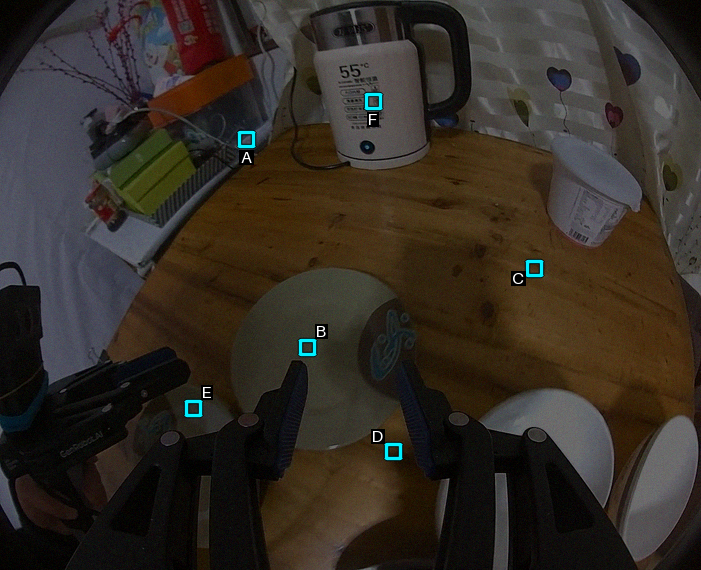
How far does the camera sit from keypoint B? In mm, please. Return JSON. {"value_mm": 217}
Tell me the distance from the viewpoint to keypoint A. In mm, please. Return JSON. {"value_mm": 540}
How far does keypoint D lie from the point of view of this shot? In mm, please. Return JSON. {"value_mm": 168}
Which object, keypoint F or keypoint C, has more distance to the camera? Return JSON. {"value": "keypoint F"}
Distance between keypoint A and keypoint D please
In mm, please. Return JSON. {"value_mm": 681}
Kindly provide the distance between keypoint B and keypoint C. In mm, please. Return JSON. {"value_mm": 226}
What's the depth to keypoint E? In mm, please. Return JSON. {"value_mm": 203}
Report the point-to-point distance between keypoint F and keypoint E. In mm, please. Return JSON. {"value_mm": 382}
